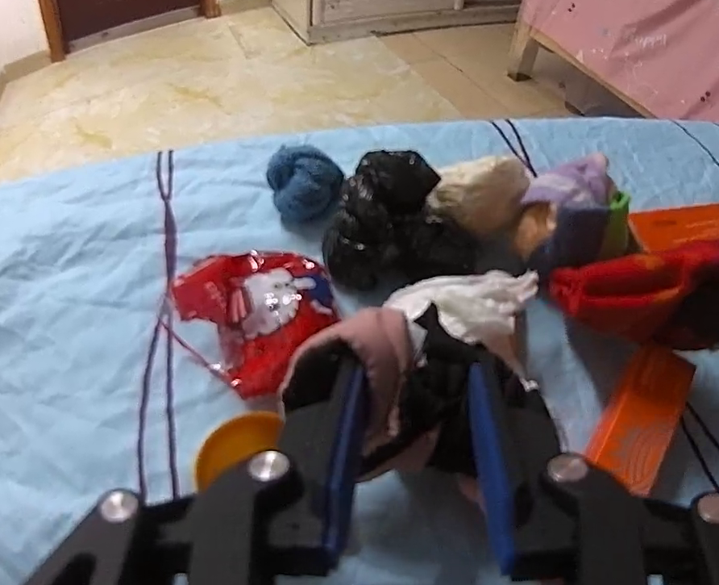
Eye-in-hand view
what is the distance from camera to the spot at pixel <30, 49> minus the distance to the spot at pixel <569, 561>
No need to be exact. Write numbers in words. one hundred seventy-eight centimetres
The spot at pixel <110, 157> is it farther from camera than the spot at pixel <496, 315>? yes
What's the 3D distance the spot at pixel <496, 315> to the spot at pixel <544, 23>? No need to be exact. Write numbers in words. one hundred eighty-two centimetres
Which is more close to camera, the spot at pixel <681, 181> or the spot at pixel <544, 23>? the spot at pixel <681, 181>
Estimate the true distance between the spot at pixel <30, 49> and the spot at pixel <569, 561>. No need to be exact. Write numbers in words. two hundred seventy-four centimetres
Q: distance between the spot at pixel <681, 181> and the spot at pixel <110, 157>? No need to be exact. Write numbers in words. one hundred sixty-three centimetres
